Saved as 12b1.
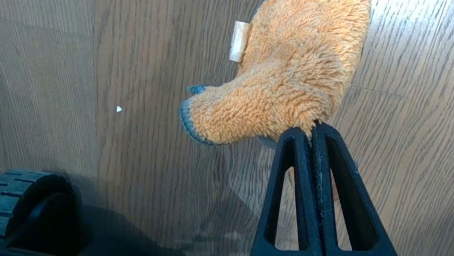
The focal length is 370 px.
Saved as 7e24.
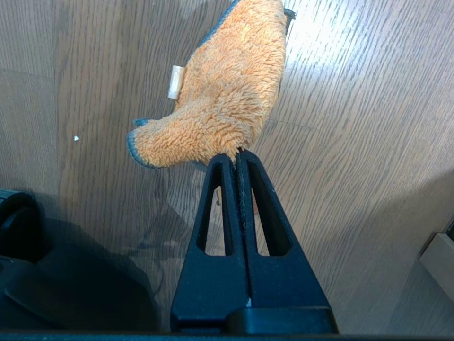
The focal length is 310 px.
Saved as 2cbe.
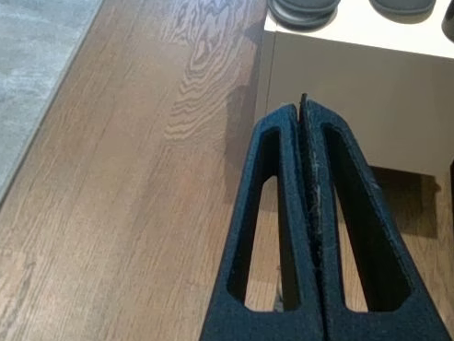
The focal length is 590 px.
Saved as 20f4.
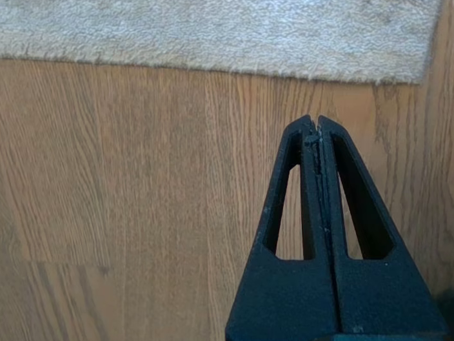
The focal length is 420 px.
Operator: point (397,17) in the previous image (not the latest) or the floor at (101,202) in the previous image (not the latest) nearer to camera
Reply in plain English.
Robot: It looks like point (397,17) in the previous image (not the latest) is nearer.
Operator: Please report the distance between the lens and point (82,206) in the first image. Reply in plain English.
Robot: The depth is 0.554 m.
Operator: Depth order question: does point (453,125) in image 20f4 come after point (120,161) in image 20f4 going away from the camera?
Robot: No
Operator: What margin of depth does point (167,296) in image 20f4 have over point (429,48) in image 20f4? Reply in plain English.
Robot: 0.217 m more distance.
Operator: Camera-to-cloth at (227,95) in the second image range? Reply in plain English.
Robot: 0.150 m from the camera.
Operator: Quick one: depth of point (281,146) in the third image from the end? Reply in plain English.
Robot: 0.452 m.
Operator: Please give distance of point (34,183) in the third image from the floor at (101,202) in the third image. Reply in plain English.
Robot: 0.147 m
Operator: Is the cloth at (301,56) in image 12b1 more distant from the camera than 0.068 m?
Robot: Yes
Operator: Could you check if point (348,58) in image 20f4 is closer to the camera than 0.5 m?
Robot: Yes
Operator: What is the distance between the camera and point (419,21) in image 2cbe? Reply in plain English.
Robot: The depth is 0.950 m.
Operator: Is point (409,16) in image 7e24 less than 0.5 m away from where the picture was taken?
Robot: Yes
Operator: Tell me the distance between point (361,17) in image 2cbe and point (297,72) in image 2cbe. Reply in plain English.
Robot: About 0.137 m apart.
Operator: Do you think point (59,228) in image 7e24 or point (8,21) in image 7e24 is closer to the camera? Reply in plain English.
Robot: Point (8,21) in image 7e24, by the look of it.
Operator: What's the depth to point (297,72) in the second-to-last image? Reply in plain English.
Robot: The camera is 0.985 m from point (297,72) in the second-to-last image.
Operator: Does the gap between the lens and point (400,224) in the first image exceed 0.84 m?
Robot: No
